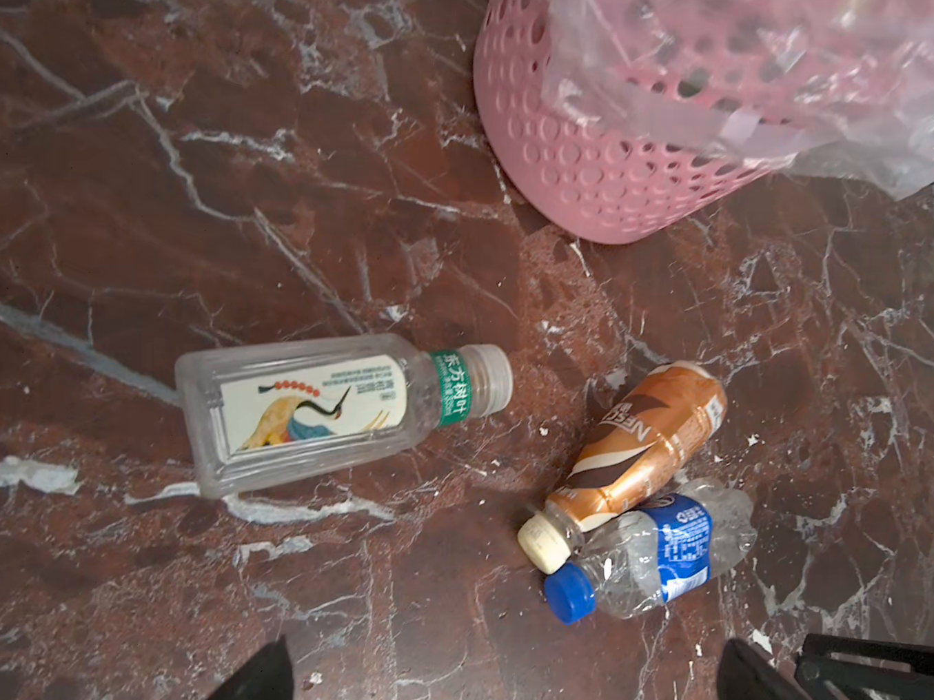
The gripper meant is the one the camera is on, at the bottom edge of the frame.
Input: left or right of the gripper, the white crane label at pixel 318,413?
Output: left
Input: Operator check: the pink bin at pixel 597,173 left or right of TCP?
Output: right
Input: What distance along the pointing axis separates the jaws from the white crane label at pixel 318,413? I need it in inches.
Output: 4.7
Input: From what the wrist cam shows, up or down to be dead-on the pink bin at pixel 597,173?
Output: up
